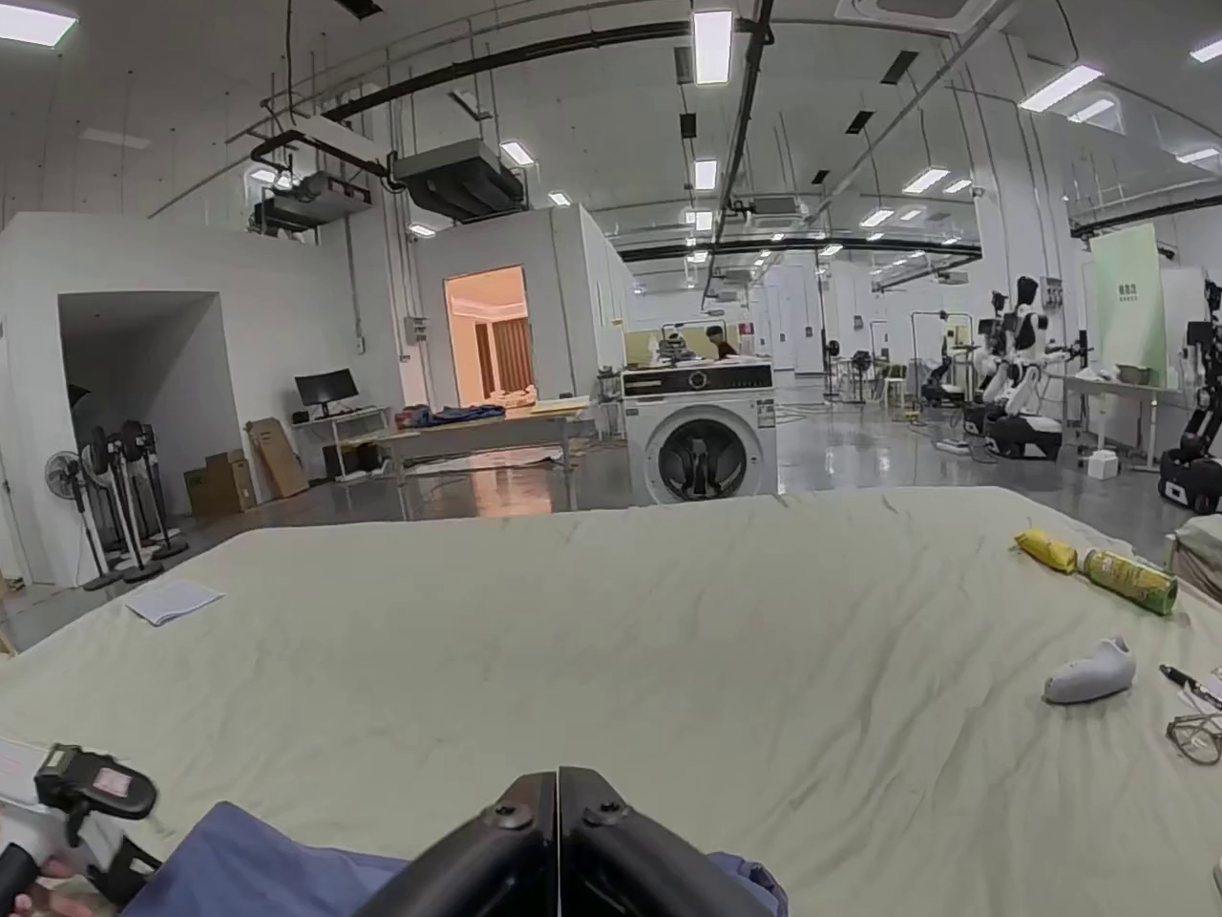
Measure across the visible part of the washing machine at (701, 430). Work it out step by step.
Physical span ~ 58.0 cm
Edges: (627, 437), (774, 424)
Apparent span = sqrt((774 - 627)**2 + (437 - 424)**2) = 148 px
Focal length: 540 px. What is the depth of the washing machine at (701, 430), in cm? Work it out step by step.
Depth = focal length * physical span / apparent span = 540 * 58.0 / 148 = 211.6 cm
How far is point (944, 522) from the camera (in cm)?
82.6
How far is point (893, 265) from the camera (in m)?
6.586
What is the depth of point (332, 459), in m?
5.968
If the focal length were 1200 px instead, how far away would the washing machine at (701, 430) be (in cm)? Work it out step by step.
Depth = focal length * physical span / apparent span = 1200 * 58.0 / 148 = 470.3 cm
